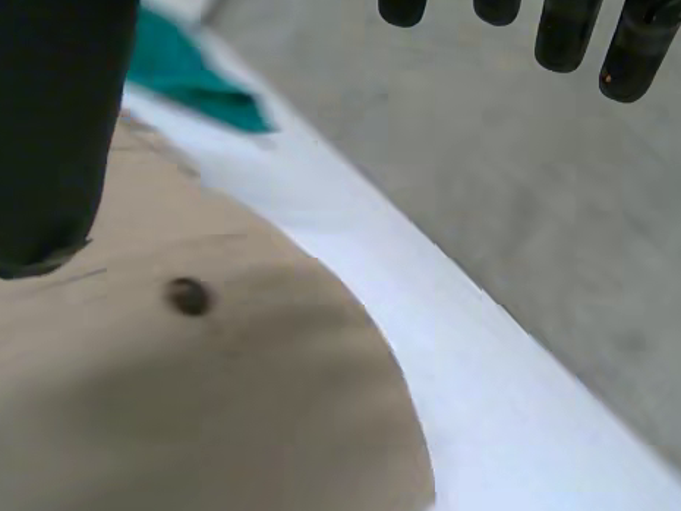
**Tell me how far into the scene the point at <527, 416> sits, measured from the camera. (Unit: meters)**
0.489 meters

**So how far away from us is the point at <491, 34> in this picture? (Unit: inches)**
26.6 inches

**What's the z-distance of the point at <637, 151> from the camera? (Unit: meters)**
0.579 meters

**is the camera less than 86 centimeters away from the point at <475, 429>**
yep

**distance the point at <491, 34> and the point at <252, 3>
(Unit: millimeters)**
422 millimeters

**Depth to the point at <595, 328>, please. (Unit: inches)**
23.8 inches

